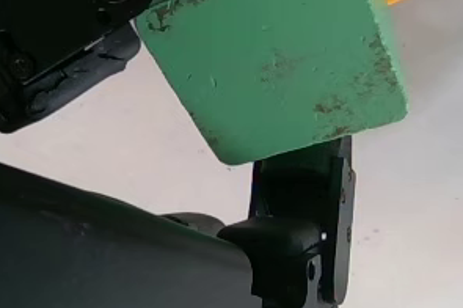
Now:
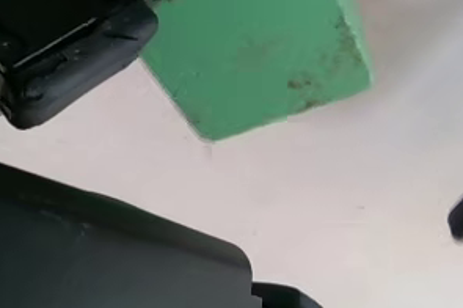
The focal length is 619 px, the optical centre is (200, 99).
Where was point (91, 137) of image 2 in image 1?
[109, 145]
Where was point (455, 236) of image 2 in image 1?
out of view
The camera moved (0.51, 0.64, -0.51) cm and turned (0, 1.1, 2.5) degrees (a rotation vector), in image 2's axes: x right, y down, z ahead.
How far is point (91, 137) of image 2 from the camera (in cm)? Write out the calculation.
Same point in image 1: (109, 145)
Lens distortion: small
Without the rotation = (109, 145) rotated by (0, -1.1, -2.5) degrees = (99, 149)
Shift in y = 149 − 137 = 12 px
Pixels from centre = 149 − 99 = 50 px
Depth = (focal length × move down − pixels from centre × move ahead) / shift = (619 × 0.64 − 50 × (-0.51)) / 12 = (396.16 − (-25.5)) / 12 = 421.66 / 12 = 35.1 cm
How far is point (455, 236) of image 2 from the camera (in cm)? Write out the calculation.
Same point in image 1: out of view, so can't triangulate
Estimated depth ≈ 29.1 cm
